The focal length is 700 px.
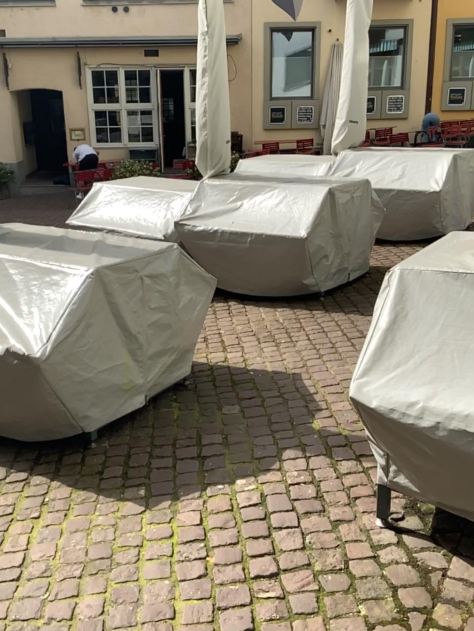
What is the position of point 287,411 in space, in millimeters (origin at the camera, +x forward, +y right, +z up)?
(3559, 255, -484)

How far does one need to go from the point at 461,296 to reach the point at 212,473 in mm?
1353

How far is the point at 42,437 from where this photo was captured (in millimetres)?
3344

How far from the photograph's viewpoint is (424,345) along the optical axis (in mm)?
2168

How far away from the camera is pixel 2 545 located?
2645 mm

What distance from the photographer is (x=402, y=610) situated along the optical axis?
2126mm

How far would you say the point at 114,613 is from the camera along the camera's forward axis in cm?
220

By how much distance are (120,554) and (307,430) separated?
3.78 feet

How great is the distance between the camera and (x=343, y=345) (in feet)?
14.6

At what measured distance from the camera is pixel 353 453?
3.08 m

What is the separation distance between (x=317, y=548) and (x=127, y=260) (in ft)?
5.48

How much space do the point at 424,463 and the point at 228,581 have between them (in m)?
0.74

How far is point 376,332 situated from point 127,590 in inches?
45.9

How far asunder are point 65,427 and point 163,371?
66 centimetres

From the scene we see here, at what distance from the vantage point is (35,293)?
10.8 feet

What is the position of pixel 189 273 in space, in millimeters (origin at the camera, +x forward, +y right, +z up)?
(3826, -261, 228)

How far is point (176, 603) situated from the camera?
7.27 ft

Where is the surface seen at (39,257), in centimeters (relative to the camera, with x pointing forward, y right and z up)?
(344, -98, 29)
